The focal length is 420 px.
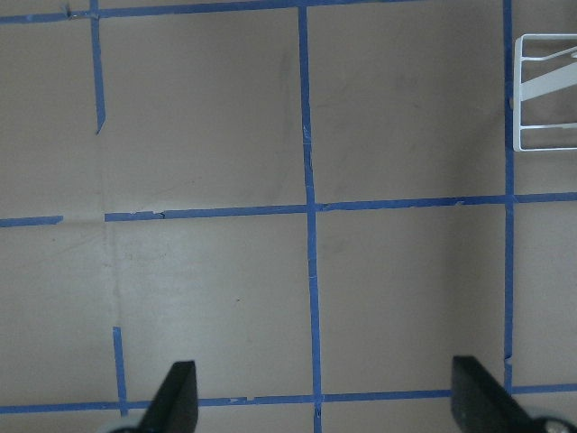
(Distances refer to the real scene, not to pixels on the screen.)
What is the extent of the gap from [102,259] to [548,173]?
547 millimetres

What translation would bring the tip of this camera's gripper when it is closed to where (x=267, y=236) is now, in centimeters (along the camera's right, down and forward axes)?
(-4.0, -3.3, 34.9)

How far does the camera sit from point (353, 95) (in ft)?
1.613

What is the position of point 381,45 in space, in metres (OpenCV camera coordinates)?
(0.106, -0.198, 0.486)

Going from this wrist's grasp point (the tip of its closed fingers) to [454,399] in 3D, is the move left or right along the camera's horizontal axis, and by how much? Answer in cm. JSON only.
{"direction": "right", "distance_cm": 4.4}

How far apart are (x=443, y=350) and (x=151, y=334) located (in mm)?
362

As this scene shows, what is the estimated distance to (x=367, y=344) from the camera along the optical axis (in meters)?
0.519

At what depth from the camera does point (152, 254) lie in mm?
513

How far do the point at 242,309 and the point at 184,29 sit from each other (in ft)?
1.116

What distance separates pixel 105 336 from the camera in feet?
1.716

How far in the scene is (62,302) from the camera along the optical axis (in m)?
0.520

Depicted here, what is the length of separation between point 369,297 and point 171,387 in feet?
1.355

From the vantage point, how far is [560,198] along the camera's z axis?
0.499 meters

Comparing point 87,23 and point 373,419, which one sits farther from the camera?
point 373,419

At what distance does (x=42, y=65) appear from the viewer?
49.3 cm

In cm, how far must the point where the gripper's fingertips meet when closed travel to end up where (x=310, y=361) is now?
38.3

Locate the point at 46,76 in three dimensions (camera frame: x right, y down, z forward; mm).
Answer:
(-289, -166, 494)

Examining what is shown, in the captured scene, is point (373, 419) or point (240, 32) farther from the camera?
point (373, 419)

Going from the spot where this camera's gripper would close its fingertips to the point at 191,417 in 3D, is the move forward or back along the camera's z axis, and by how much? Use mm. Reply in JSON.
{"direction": "back", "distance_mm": 23}

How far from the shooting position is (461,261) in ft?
1.667

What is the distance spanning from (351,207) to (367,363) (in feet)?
0.646

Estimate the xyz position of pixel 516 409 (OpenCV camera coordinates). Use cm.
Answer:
(6.0, 5.2, 11.2)

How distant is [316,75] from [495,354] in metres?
0.404

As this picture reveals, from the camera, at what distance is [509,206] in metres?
0.501

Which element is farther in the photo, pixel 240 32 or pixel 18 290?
pixel 18 290
